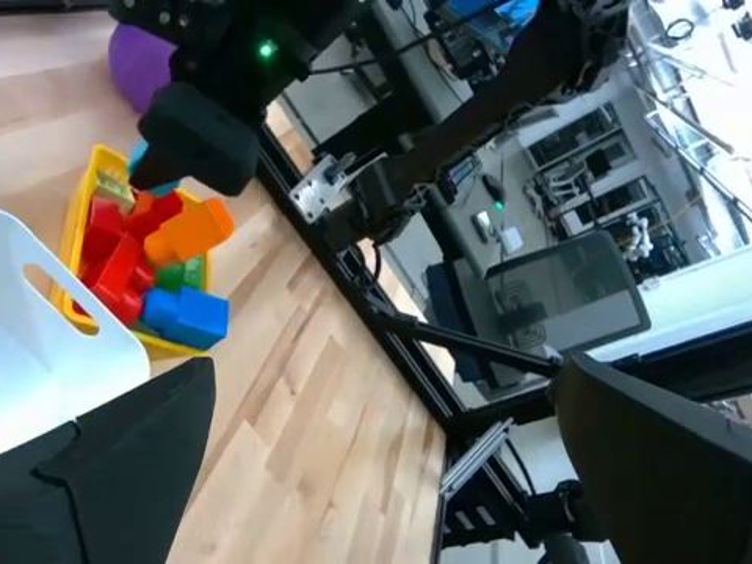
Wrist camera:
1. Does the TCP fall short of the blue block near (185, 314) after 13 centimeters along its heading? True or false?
true
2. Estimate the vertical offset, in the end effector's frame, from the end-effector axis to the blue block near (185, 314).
down: 8.3 centimeters
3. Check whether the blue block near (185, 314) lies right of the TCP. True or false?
false
